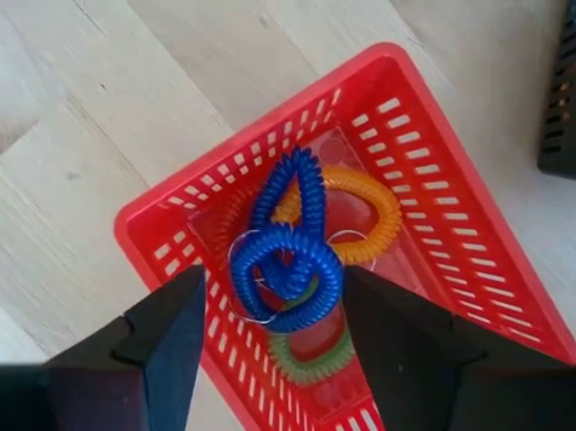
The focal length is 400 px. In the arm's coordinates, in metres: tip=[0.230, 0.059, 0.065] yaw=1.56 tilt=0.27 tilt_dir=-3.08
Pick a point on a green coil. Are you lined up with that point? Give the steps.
Green coil: pixel (311, 351)
Where the gripper would land: (271, 254)
Error right in the picture: about 0.021 m
Error up in the picture: about -0.053 m
Picture right, in the arm's axes = (cos(yaw), sin(yaw)) = (cos(1.56), sin(1.56)) = (0.011, 1.000)
Picture up, in the arm's axes = (-sin(yaw), cos(yaw)) = (-1.000, 0.011)
Move = error right * picture right + error up * picture up = 0.021 * (0.011, 1.000) + (-0.053) * (-1.000, 0.011) = (0.053, 0.020) m
Goal = tip + move = (0.230, 0.059) + (0.053, 0.020) = (0.283, 0.079) m
Length of the move = sqrt(0.053^2 + 0.020^2) = 0.057 m
Lined up (within 0.02 m)? 0.057 >= 0.02, so no
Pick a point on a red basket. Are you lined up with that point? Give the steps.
Red basket: pixel (438, 182)
Where the gripper would land: (271, 254)
Error right in the picture: about 0.062 m
Error up in the picture: about 0.028 m
Picture right, in the arm's axes = (cos(yaw), sin(yaw)) = (cos(1.56), sin(1.56)) = (0.011, 1.000)
Picture up, in the arm's axes = (-sin(yaw), cos(yaw)) = (-1.000, 0.011)
Move = error right * picture right + error up * picture up = 0.062 * (0.011, 1.000) + 0.028 * (-1.000, 0.011) = (-0.027, 0.062) m
Goal = tip + move = (0.230, 0.059) + (-0.027, 0.062) = (0.203, 0.121) m
Length of the move = sqrt((-0.027)^2 + 0.062^2) = 0.068 m
Lined up (within 0.02 m)? 0.068 >= 0.02, so no
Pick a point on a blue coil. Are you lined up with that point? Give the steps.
Blue coil: pixel (288, 262)
Where the gripper would land: (271, 254)
Error right in the picture: about 0.007 m
Error up in the picture: about -0.005 m
Picture right, in the arm's axes = (cos(yaw), sin(yaw)) = (cos(1.56), sin(1.56)) = (0.011, 1.000)
Picture up, in the arm's axes = (-sin(yaw), cos(yaw)) = (-1.000, 0.011)
Move = error right * picture right + error up * picture up = 0.007 * (0.011, 1.000) + (-0.005) * (-1.000, 0.011) = (0.005, 0.007) m
Goal = tip + move = (0.230, 0.059) + (0.005, 0.007) = (0.235, 0.066) m
Length of the move = sqrt(0.005^2 + 0.007^2) = 0.009 m
Lined up (within 0.02 m)? 0.009 < 0.02, so yes
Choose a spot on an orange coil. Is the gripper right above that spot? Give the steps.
Orange coil: pixel (371, 218)
Where the gripper would land: (271, 254)
Error right in the picture: about 0.048 m
Error up in the picture: about 0.011 m
Picture right, in the arm's axes = (cos(yaw), sin(yaw)) = (cos(1.56), sin(1.56)) = (0.011, 1.000)
Picture up, in the arm's axes = (-sin(yaw), cos(yaw)) = (-1.000, 0.011)
Move = error right * picture right + error up * picture up = 0.048 * (0.011, 1.000) + 0.011 * (-1.000, 0.011) = (-0.010, 0.048) m
Goal = tip + move = (0.230, 0.059) + (-0.010, 0.048) = (0.220, 0.107) m
Length of the move = sqrt((-0.010)^2 + 0.048^2) = 0.049 m
Lined up (within 0.02 m)? 0.049 >= 0.02, so no
